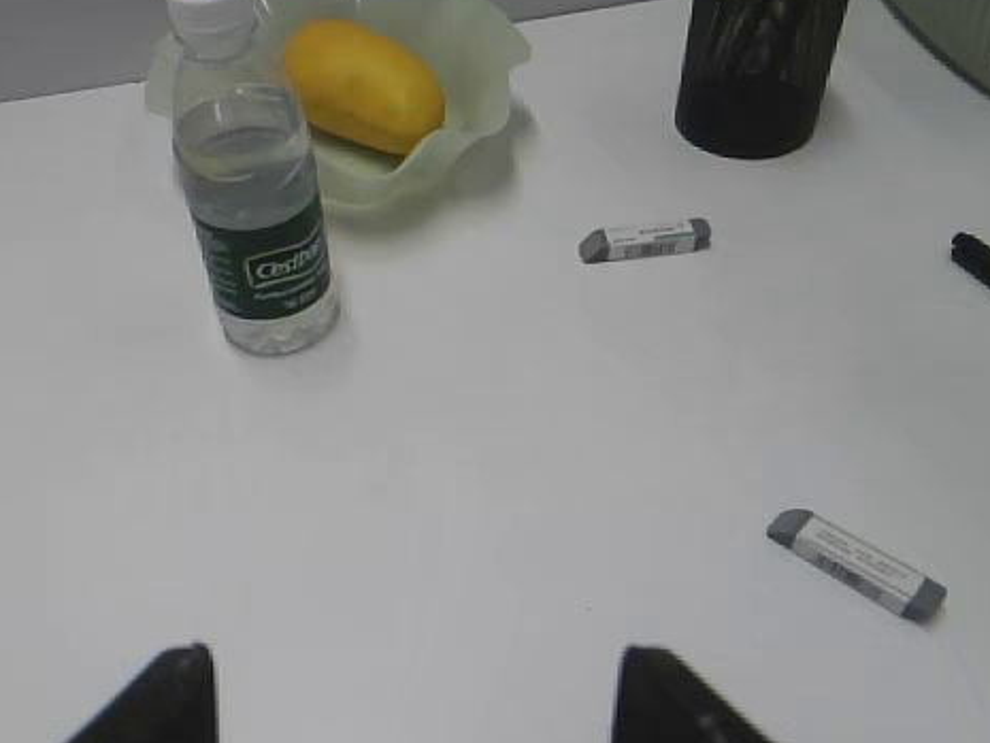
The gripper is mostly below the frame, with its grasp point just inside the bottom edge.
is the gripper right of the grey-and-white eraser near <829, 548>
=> No
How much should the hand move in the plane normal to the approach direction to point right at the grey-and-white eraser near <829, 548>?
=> Right: 16.6cm and down: 11.2cm
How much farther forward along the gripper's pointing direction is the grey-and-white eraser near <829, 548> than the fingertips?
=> 26.4cm
